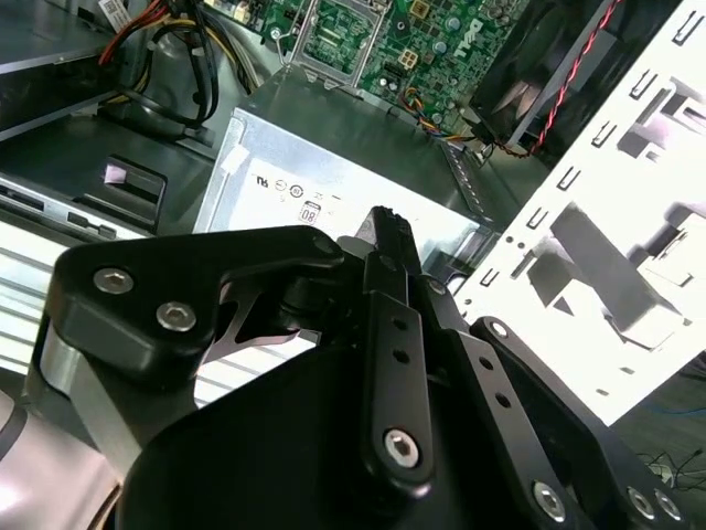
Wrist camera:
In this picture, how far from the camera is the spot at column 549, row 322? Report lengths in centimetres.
45.6 centimetres
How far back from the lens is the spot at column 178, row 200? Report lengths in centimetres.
29.4 centimetres
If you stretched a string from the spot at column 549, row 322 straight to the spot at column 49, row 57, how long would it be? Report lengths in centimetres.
46.9 centimetres
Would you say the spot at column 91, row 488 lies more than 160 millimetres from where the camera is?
yes
